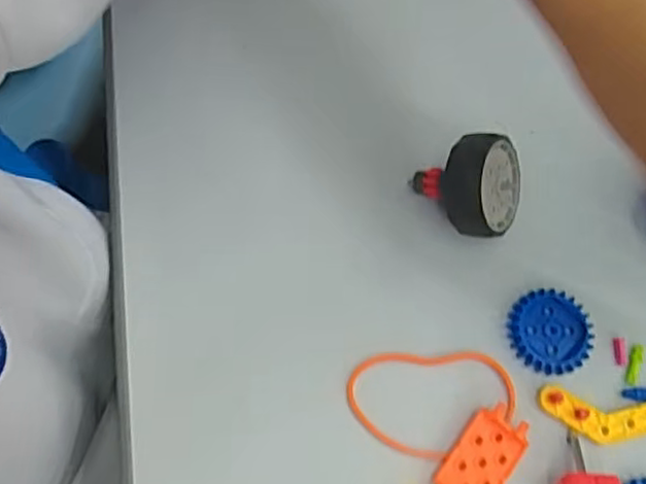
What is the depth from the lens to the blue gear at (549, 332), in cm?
31.9
